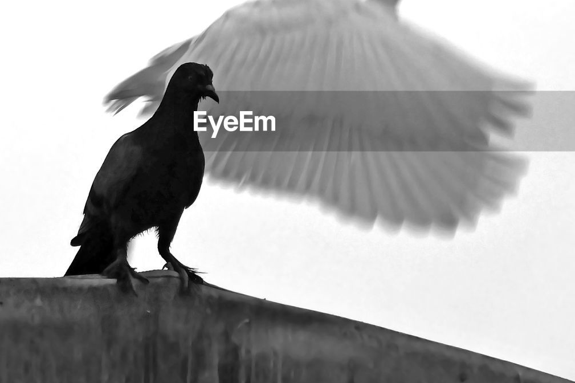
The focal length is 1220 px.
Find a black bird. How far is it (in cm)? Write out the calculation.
Pixel: (146, 185)
Endpoints: (105, 274), (203, 66)
Size in pixels = sqrt((203 - 105)^2 + (274 - 66)^2) = 230 px
Physical size: about 26.0 cm
Depth = focal length * physical size / size in pixels = 1220 * 26.0 / 230 = 137.9 cm
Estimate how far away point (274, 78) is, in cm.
181.9
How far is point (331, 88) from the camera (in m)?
1.79
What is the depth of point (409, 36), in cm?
178.6
